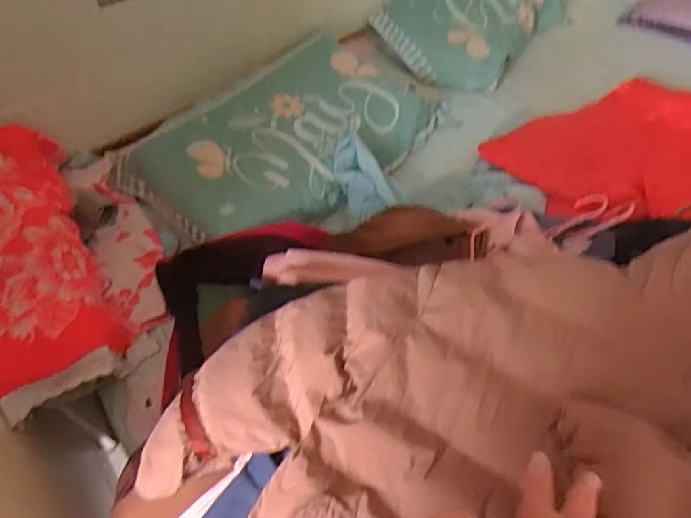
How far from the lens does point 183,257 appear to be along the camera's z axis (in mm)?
1039

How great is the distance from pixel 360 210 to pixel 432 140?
0.946 ft

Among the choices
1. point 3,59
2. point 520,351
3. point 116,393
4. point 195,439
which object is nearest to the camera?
point 520,351

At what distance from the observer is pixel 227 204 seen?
3.562ft

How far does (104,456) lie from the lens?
124.1cm

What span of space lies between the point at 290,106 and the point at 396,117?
23.6cm

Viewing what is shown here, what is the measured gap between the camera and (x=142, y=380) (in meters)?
0.966

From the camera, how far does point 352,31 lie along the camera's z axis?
4.480ft

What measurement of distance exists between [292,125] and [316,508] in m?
0.834

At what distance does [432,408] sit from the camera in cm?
58.4

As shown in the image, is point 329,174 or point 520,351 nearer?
point 520,351

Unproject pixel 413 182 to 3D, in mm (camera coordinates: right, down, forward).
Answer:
(148, -168, 1189)

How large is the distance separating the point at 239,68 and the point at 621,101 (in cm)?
90.2

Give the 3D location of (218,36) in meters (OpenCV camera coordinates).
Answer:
(-0.292, -0.512, 1.245)

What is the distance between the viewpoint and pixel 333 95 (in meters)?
1.220

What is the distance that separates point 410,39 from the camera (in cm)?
135.7

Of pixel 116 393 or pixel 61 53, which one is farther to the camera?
pixel 61 53

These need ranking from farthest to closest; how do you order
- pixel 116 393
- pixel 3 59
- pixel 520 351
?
pixel 3 59 > pixel 116 393 > pixel 520 351

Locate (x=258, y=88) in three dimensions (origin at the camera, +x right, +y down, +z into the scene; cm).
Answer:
(-19.3, -38.2, 121.2)

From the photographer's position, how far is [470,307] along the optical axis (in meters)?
0.633

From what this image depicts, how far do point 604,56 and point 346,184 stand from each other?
2.551 feet

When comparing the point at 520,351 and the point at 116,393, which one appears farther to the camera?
the point at 116,393

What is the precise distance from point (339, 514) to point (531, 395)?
0.760 feet
